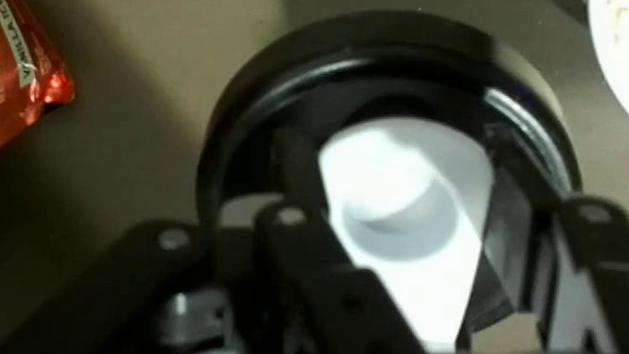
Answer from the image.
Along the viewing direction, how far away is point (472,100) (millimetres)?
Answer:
168 millimetres
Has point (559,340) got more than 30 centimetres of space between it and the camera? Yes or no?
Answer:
no
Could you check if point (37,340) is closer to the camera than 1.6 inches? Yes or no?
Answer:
no
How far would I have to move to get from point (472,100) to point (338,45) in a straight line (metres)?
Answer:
0.030 metres
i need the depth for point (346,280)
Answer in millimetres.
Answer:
104 millimetres
